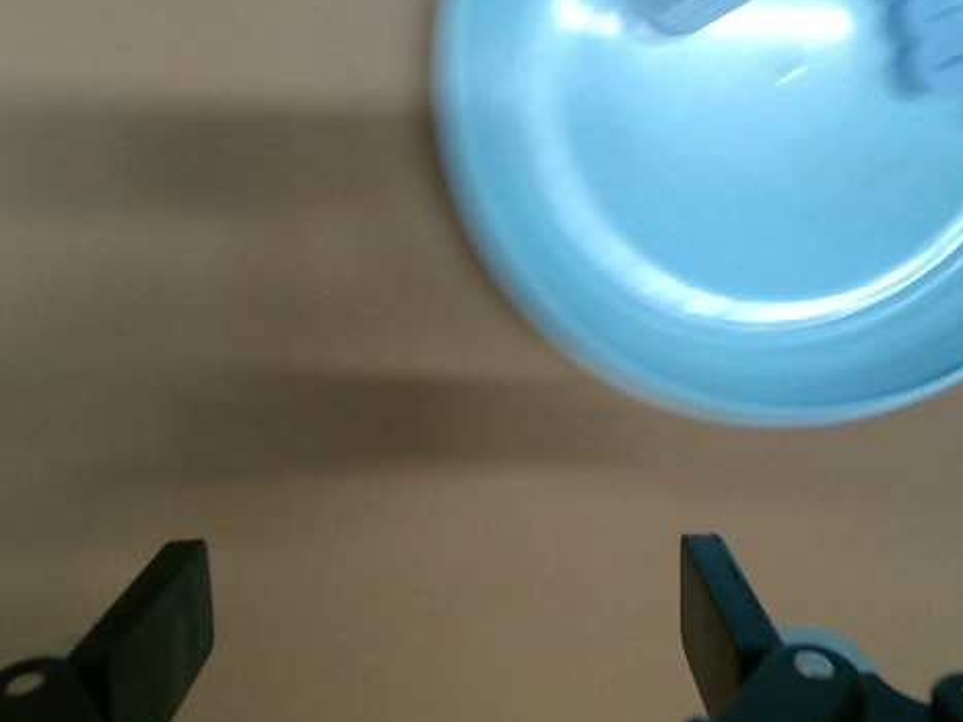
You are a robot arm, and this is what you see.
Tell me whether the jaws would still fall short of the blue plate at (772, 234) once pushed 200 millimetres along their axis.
Nope
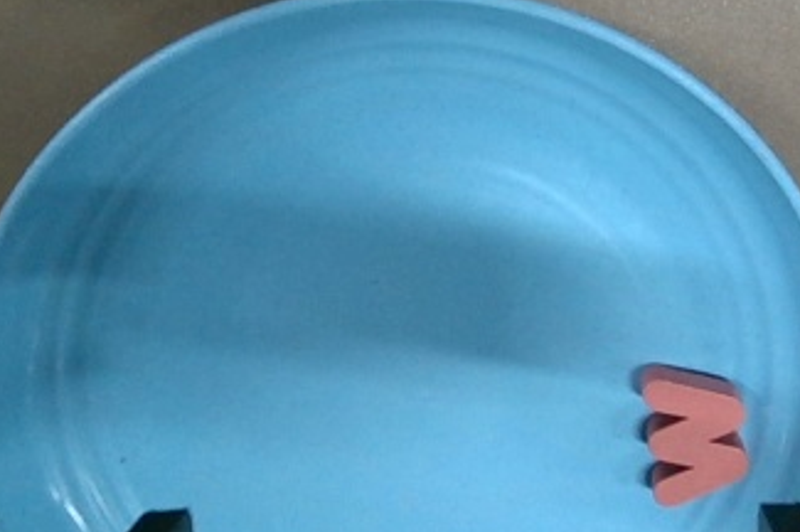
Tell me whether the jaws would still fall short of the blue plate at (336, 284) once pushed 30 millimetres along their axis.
Yep
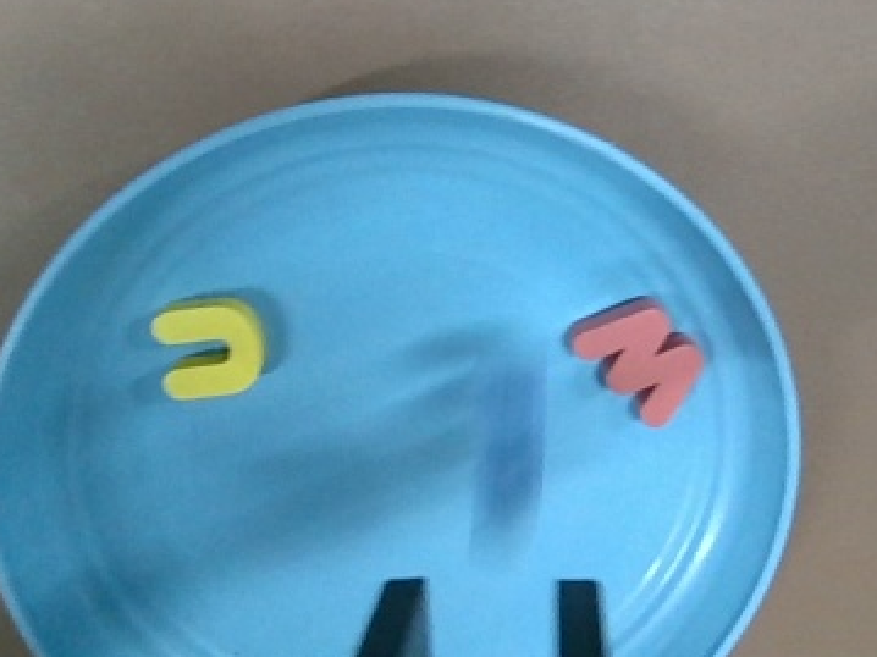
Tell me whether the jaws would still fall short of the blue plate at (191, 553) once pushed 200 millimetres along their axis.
Nope
